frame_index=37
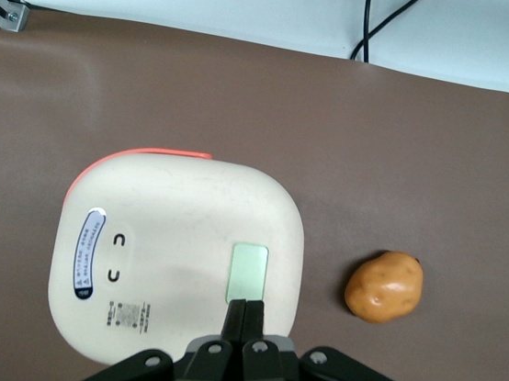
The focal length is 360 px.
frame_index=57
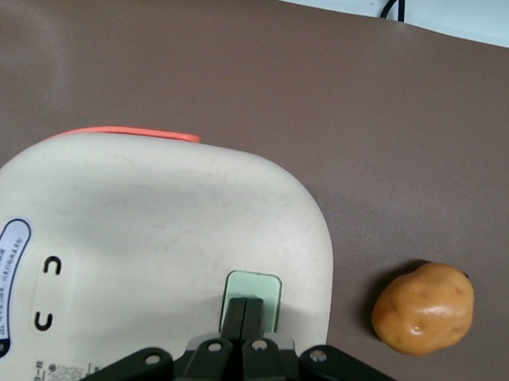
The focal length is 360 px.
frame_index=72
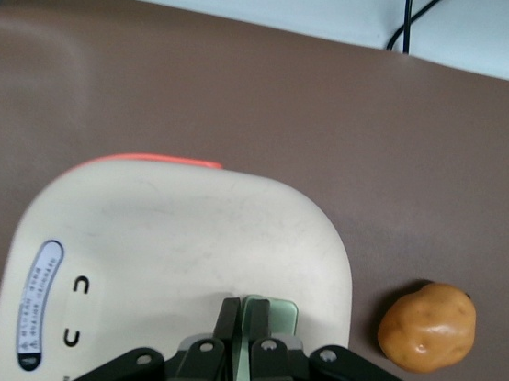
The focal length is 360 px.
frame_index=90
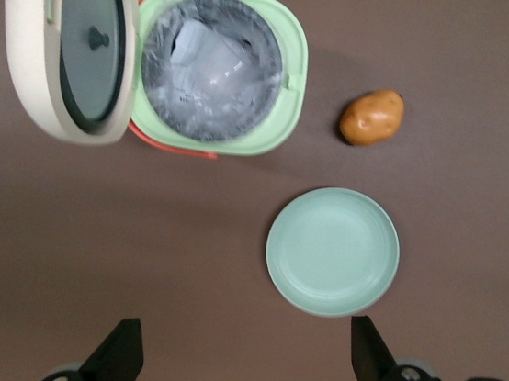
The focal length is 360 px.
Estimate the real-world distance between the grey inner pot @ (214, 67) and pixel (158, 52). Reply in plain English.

Just about 2.2 in.

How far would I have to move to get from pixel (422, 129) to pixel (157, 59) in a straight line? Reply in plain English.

They're about 15.1 in apart.

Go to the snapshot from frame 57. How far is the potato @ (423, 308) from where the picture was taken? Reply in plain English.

That's 11.0 in.

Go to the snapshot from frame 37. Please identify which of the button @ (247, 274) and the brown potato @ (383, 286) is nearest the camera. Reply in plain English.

The button is closer to the camera.

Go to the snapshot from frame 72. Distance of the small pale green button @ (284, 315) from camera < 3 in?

No.

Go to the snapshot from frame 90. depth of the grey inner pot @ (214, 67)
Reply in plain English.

It's roughly 13.4 in from the lens.

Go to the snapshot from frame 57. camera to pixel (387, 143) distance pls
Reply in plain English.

Looks like 13.7 in.

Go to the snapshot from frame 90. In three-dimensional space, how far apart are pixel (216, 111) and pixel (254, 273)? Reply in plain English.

They're about 11.5 in apart.

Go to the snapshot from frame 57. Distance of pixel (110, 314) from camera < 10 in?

Yes.

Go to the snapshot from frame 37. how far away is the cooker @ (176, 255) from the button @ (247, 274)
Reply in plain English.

approx 2.0 in

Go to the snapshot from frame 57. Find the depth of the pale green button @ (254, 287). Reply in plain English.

6.2 in.

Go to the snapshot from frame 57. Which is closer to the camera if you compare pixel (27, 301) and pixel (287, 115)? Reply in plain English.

Pixel (27, 301) is nearer the lens.

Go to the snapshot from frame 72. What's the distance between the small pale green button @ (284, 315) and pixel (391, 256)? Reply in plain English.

8.7 in or so.

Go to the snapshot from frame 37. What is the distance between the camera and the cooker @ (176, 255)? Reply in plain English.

Estimated at 9.9 in.

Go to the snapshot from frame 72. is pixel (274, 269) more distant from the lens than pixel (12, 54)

No.

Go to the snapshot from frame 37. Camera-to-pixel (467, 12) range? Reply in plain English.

I'd say 18.1 in.

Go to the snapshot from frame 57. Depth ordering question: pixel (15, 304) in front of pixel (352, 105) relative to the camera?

Yes.

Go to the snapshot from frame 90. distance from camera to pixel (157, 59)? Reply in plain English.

Somewhere near 13.5 in.

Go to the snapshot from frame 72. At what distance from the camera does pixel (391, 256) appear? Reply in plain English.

13.8 in or so.

